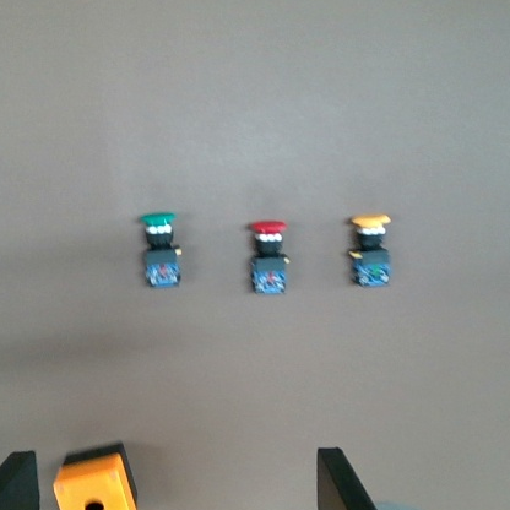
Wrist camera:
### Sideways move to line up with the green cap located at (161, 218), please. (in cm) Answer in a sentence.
The left/right gap between the gripper fingers and the green cap located at (161, 218) measures 3.6 cm left.

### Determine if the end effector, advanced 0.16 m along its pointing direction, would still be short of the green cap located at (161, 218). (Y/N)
Y.

